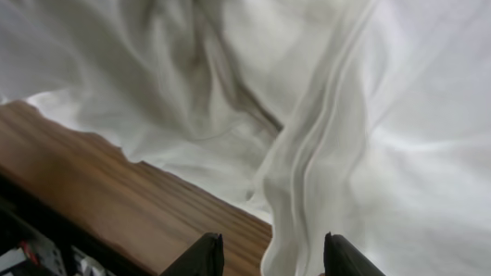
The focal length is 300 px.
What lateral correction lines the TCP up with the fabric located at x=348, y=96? right 3.1 centimeters
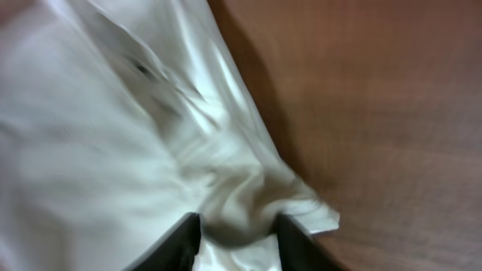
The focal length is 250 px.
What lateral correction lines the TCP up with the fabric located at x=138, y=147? left 6.7 centimeters
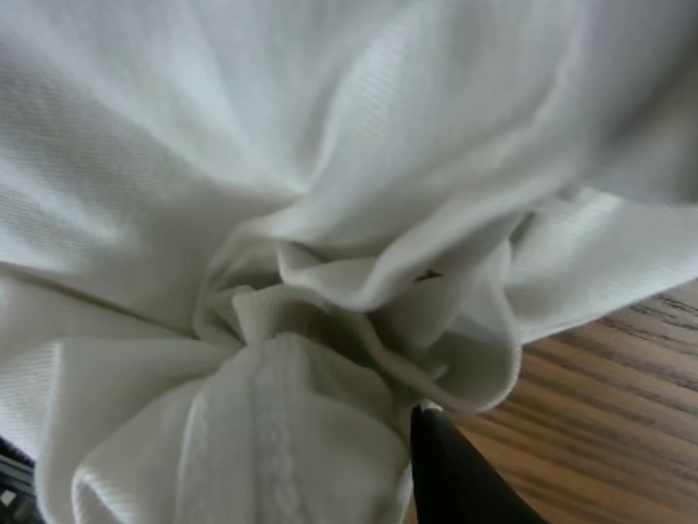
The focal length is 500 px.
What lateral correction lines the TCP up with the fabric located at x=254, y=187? left 2.0 centimeters
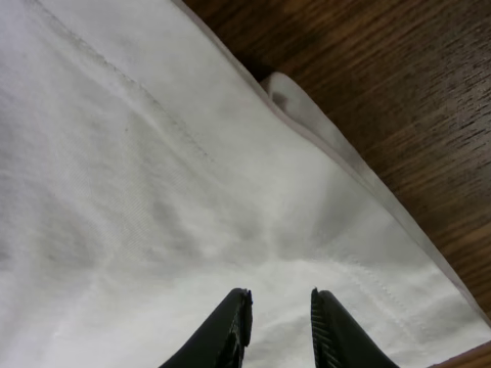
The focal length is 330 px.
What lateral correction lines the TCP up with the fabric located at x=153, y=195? left 4.1 centimeters
